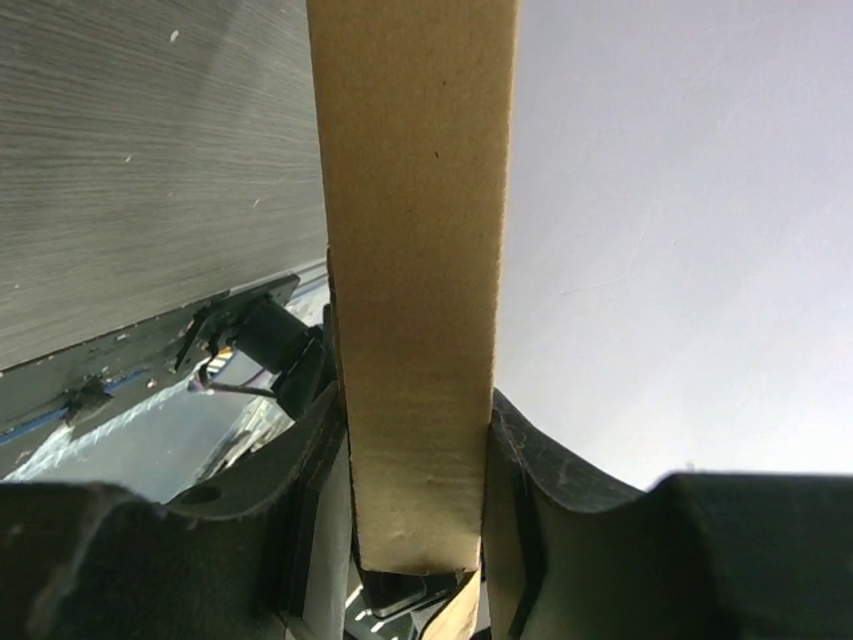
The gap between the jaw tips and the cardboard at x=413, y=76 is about 9.2 cm.
